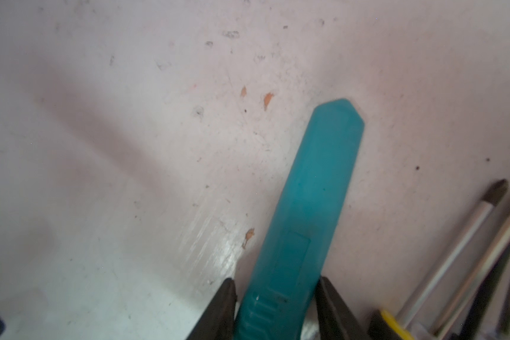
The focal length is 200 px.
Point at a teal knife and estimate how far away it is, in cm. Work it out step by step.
Position in the image: (310, 198)
Endpoints: (271, 221), (331, 239)
Apparent size = sqrt((331 - 271)^2 + (239 - 221)^2) = 63 px
True size ≈ 2.7 cm
Distance = focal length * true size / apparent size = 200 * 2.7 / 63 = 8.6 cm
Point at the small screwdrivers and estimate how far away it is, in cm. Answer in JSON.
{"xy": [469, 229], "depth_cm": 8.9}
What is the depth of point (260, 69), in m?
0.096
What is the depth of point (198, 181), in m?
0.101
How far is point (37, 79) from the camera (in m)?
0.108
